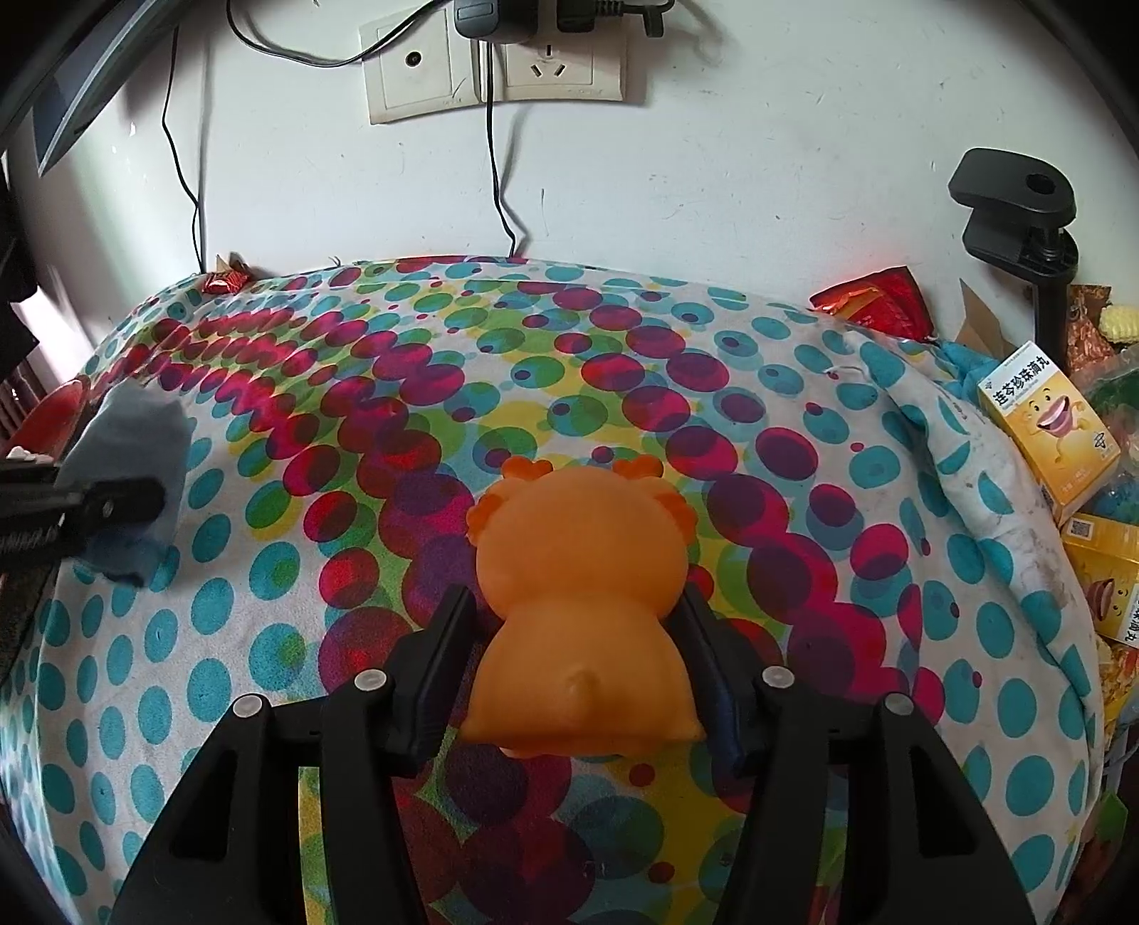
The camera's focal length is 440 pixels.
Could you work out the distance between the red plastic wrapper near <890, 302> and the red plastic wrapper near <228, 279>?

Roughly 55.1 centimeters.

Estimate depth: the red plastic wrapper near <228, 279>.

Roughly 29.8 centimeters.

